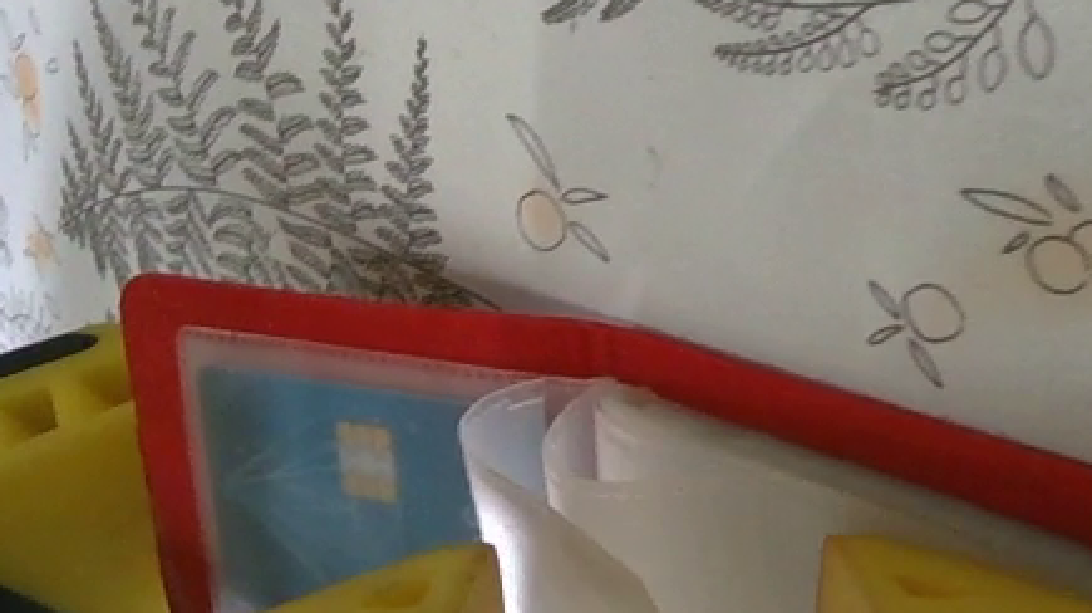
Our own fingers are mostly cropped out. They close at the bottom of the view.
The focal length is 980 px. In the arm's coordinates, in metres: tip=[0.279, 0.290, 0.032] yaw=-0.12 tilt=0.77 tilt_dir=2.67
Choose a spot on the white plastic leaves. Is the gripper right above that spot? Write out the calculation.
White plastic leaves: pixel (593, 491)
Going straight down, the gripper lands at: (746, 532)
Offset right in the picture ~ -0.018 m
Offset up in the picture ~ 0.000 m
Picture right, in the arm's axes = (cos(yaw), sin(yaw)) = (cos(-0.12), sin(-0.12)) = (0.993, -0.120)
Picture up, in the arm's axes = (-sin(yaw), cos(yaw)) = (0.120, 0.993)
Move = offset right * picture right + offset up * picture up = -0.018 * (0.993, -0.120) + 0.000 * (0.120, 0.993) = (-0.018, 0.002) m
Goal = tip + move = (0.279, 0.290) + (-0.018, 0.002) = (0.261, 0.292) m
Distance to move = sqrt((-0.018)**2 + 0.002**2) = 0.018 m
Lined up (within 0.02 m)? 0.018 < 0.02, so yes
